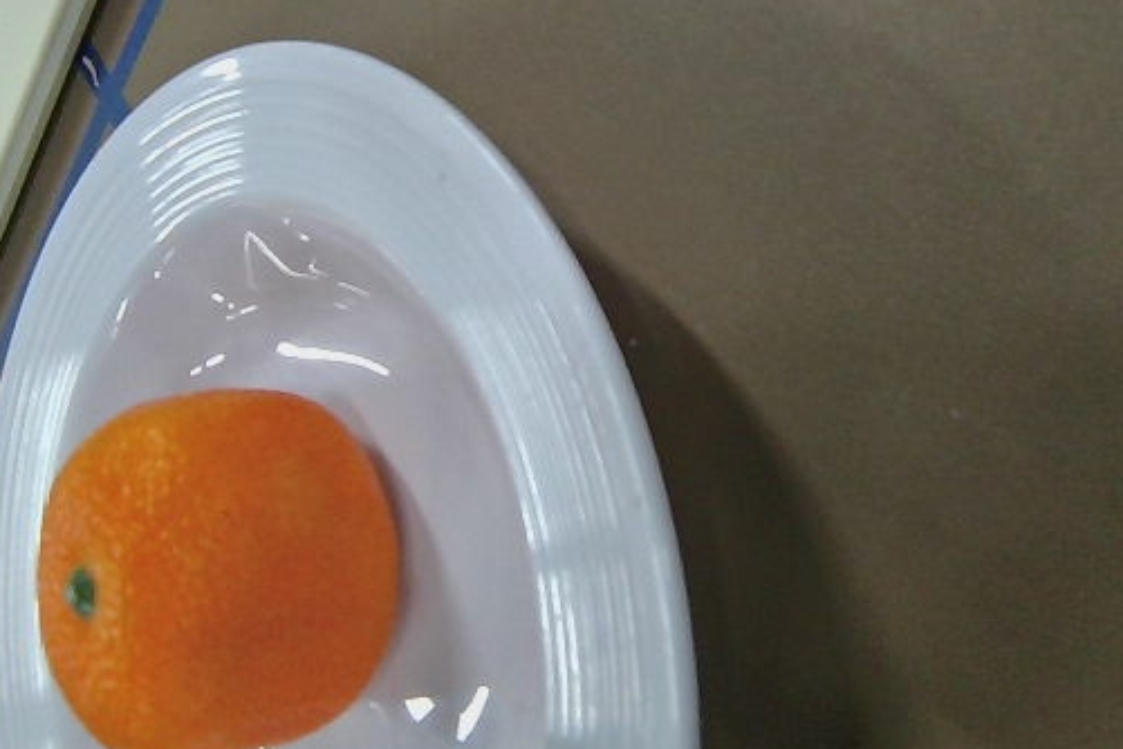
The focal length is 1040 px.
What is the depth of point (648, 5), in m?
0.18
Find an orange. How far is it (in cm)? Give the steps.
Position in the image: (216, 588)
Endpoints: (39, 576), (397, 576)
Span in pixels = 397 − 39 = 358 px
Physical span ≈ 6.5 cm
Depth = focal length × physical span / span in pixels = 1040 × 6.5 / 358 = 18.9 cm
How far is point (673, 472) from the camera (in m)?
0.17
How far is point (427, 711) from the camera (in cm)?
19.2
